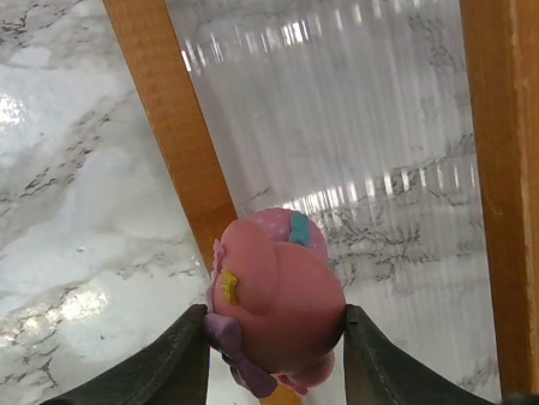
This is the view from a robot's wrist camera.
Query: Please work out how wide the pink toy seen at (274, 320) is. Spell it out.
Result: Four centimetres
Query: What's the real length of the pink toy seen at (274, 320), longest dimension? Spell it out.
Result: Six centimetres
